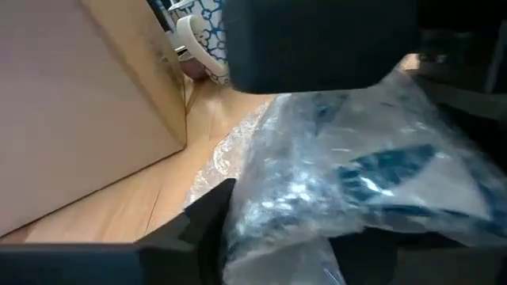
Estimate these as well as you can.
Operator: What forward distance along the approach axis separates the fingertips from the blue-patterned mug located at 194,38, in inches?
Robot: 7.7 in
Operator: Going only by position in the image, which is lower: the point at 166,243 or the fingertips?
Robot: the point at 166,243
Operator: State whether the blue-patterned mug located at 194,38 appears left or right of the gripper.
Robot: left
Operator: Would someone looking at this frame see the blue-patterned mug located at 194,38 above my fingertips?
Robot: yes
